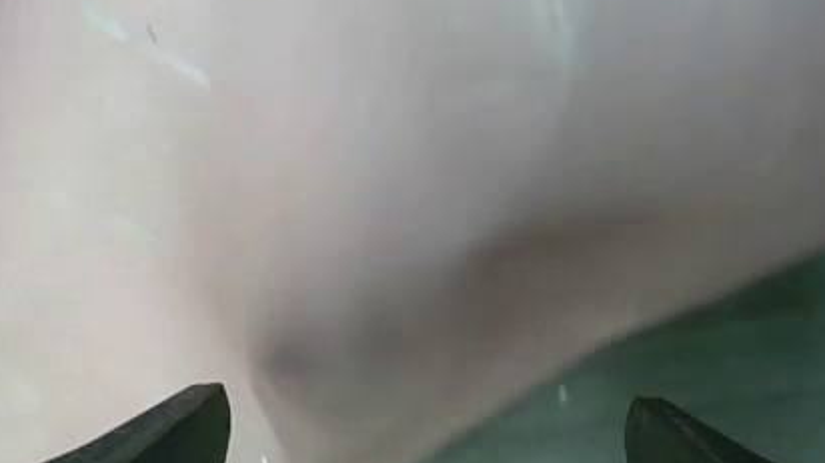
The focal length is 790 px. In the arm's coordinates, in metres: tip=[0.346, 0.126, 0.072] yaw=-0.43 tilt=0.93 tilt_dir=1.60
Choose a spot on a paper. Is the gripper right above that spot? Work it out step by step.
Paper: pixel (351, 131)
Going straight down, the gripper lands at: (532, 380)
Error right in the picture ≈ -0.044 m
Error up in the picture ≈ 0.061 m
Picture right, in the arm's axes = (cos(yaw), sin(yaw)) = (cos(-0.43), sin(-0.43)) = (0.909, -0.417)
Picture up, in the arm's axes = (-sin(yaw), cos(yaw)) = (0.417, 0.909)
Move = error right * picture right + error up * picture up = -0.044 * (0.909, -0.417) + 0.061 * (0.417, 0.909) = (-0.015, 0.074) m
Goal = tip + move = (0.346, 0.126) + (-0.015, 0.074) = (0.331, 0.200) m
Distance to move = sqrt((-0.015)^2 + 0.074^2) = 0.076 m
Lined up (within 0.02 m)? 0.076 >= 0.02, so no
